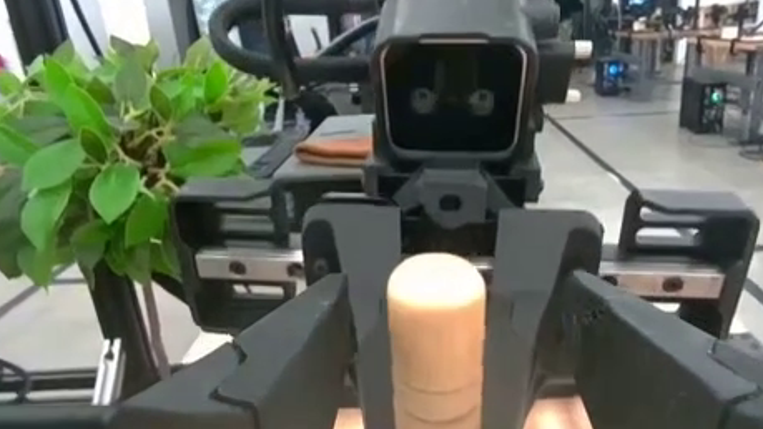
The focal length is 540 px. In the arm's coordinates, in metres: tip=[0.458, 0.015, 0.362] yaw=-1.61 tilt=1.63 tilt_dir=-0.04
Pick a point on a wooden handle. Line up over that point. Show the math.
Wooden handle: at (438, 291)
Going straight down, the gripper lands at: (463, 399)
Gap right in the picture ≈ -0.005 m
Gap up in the picture ≈ -0.020 m (measured in the arm's xy plane; from this camera angle, the point appears above the landing spot)
Picture right, in the arm's axes = (cos(yaw), sin(yaw)) = (cos(-1.61), sin(-1.61)) = (-0.039, -0.999)
Picture up, in the arm's axes = (-sin(yaw), cos(yaw)) = (0.999, -0.039)
Move = gap right × picture right + gap up × picture up = -0.005 × (-0.039, -0.999) + (-0.020) × (0.999, -0.039) = (-0.020, 0.006) m
New position = tip + move = (0.458, 0.015) + (-0.020, 0.006) = (0.438, 0.021) m
Distance to move = √((-0.020)² + 0.006²) = 0.021 m
Lined up already (within 0.02 m)? 0.021 ≥ 0.02, so no
